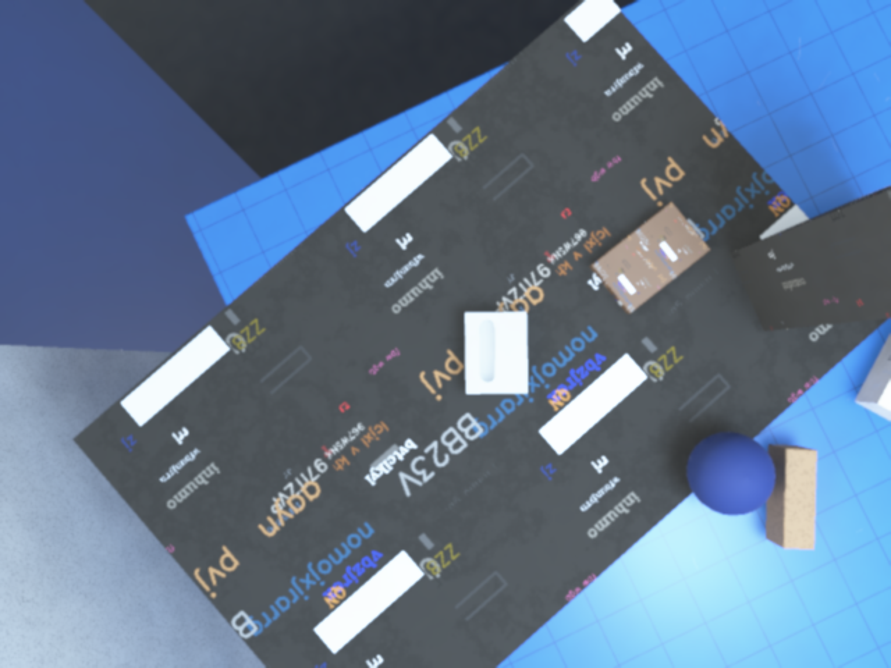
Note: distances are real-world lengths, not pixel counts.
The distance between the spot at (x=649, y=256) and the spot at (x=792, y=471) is 23.1 centimetres.
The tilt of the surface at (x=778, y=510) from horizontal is 88 degrees.
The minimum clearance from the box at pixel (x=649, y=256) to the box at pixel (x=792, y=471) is 17.8 centimetres.
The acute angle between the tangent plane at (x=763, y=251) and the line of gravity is 0 degrees.
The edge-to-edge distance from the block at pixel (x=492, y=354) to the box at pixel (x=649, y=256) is 7.7 centimetres.
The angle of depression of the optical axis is 88 degrees.
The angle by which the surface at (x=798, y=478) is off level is 0 degrees.
